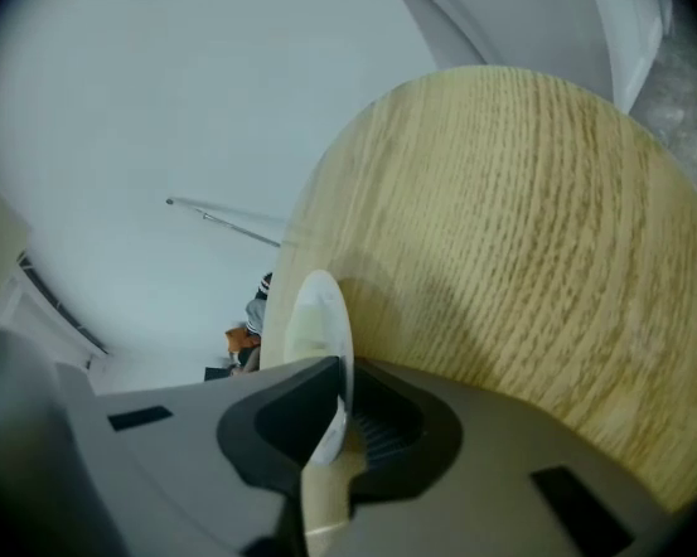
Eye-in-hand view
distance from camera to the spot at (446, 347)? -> Roughly 2.8 inches.
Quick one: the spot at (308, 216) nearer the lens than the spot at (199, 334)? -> yep
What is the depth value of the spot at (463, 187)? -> The camera is 2.8 inches from the spot at (463, 187).
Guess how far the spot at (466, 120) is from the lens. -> Depth: 2.6 inches.
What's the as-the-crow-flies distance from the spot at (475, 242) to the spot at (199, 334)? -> My estimate is 83.9 inches.
